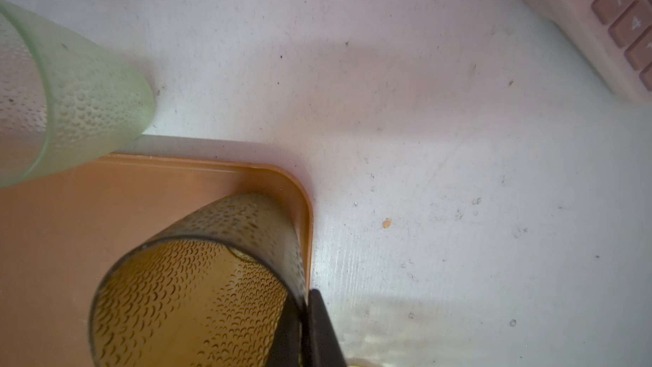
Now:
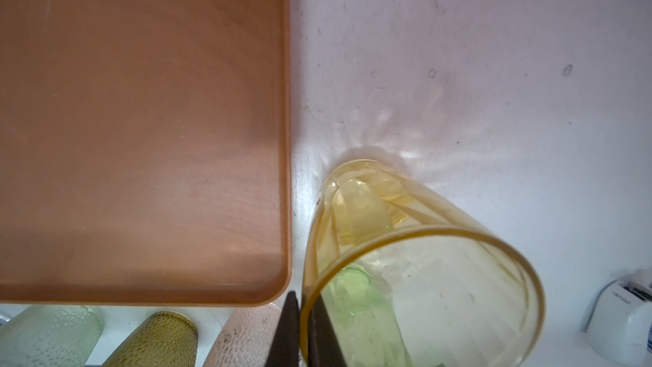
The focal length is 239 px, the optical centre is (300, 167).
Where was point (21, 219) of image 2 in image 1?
out of view
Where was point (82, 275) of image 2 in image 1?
out of view
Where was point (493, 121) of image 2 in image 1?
[460, 350]
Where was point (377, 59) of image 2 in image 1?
[369, 304]
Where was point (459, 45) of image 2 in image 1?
[429, 301]
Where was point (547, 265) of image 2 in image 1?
out of view
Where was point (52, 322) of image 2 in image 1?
out of view
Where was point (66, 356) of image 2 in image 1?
out of view
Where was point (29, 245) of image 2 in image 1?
out of view
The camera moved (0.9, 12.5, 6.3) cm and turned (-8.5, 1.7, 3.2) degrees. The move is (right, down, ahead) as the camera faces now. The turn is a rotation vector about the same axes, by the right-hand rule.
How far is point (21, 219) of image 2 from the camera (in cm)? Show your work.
Match in image 1: out of view, so can't triangulate
Estimated depth ~ 17.0 cm
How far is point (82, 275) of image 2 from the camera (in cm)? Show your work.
Match in image 1: out of view, so can't triangulate
Estimated depth ~ 18.8 cm
